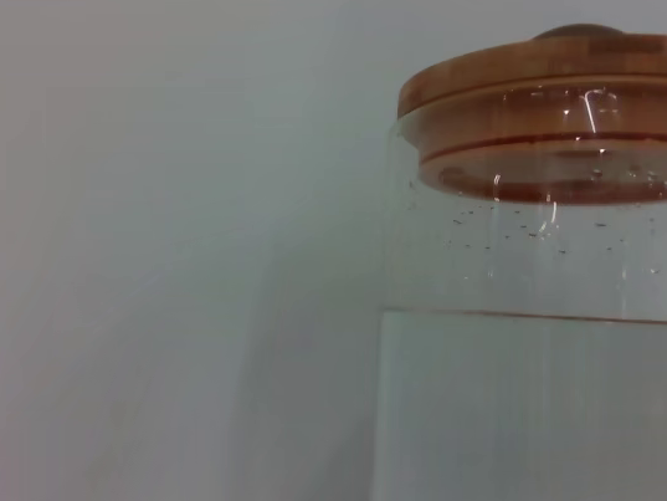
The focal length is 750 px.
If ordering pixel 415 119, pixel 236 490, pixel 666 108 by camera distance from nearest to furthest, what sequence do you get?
pixel 666 108, pixel 415 119, pixel 236 490

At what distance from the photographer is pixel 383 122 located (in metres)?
0.380

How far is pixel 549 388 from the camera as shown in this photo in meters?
0.257

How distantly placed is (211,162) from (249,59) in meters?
0.056

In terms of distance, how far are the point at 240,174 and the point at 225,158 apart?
0.036ft

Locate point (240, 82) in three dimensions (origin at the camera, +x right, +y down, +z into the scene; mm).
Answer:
(-47, -85, 381)

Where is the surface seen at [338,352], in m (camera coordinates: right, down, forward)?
(0.002, 0.050, 0.372)

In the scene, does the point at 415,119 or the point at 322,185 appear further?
the point at 322,185

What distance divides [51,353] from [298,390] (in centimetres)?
12.2

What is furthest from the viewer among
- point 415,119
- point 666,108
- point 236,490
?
point 236,490

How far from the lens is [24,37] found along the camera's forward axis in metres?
0.381

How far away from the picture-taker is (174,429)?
1.203ft

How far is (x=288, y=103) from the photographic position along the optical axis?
38.0cm

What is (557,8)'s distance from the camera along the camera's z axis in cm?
38.7

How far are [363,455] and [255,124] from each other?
0.172 meters

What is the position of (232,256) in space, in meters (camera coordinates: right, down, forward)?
(-0.050, 0.003, 0.373)

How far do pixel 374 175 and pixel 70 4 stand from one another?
0.579 feet

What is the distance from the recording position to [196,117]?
379mm

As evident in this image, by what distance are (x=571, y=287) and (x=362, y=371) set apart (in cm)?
13.9

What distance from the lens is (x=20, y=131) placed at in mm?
377

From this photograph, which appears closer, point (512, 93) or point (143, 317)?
point (512, 93)

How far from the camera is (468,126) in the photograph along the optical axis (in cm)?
26.7

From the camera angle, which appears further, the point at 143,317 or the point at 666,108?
the point at 143,317
